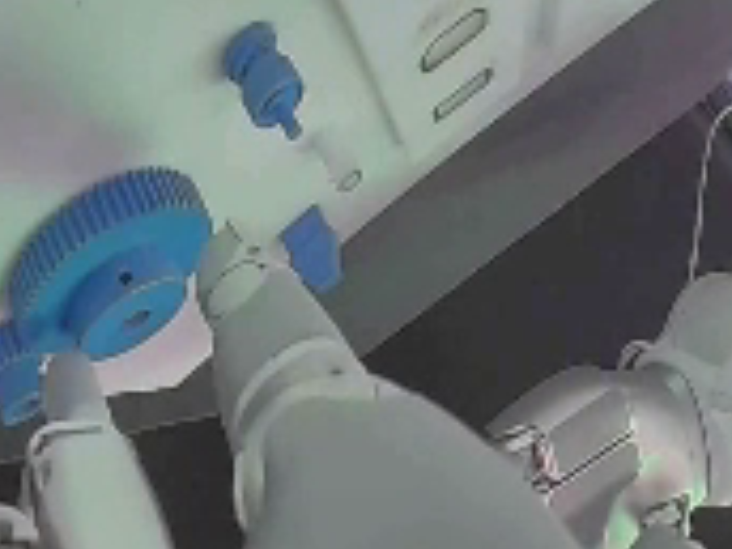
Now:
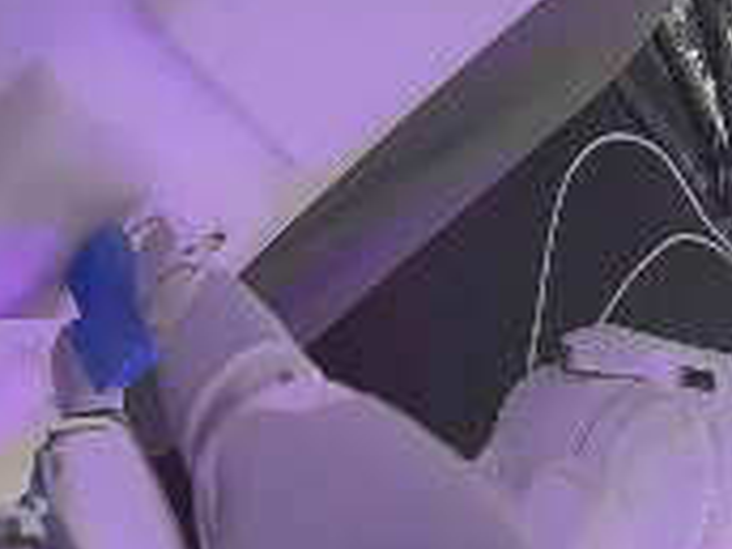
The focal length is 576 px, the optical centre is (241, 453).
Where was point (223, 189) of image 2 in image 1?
[508, 25]
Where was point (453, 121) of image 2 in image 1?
[620, 67]
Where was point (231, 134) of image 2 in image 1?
out of view
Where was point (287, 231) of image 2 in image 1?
[491, 129]
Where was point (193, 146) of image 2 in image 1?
out of view
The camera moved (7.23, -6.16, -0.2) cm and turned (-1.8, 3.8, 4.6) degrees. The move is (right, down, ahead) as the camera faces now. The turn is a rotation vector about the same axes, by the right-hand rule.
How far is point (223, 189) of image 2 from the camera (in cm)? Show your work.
In image 1: (508, 25)
Lens distortion: too large to triangulate
Depth ≈ 16.0 cm
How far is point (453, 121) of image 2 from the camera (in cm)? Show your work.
In image 1: (620, 67)
Lens distortion: too large to triangulate
Depth ≈ 26.4 cm
